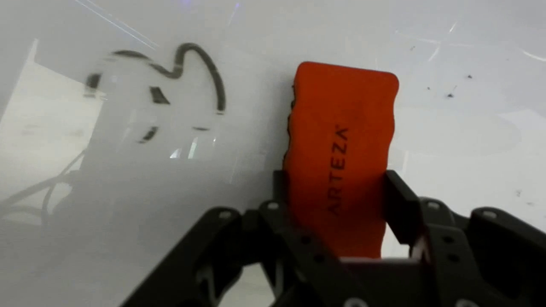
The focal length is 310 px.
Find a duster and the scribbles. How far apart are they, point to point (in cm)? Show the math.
Duster: pixel (341, 153), depth ≈ 15.5 cm
Scribbles: pixel (159, 96), depth ≈ 16.3 cm
Gap across the image ≈ 9.8 cm
Depth gap = 16.3 − 15.5 = 0.8 cm
Distance = √(gap across the image² + depth gap²) = √(9.8² + 0.8²) = 9.8 cm
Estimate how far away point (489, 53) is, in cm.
25.2
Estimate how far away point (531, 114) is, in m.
0.266
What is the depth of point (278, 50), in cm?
18.7
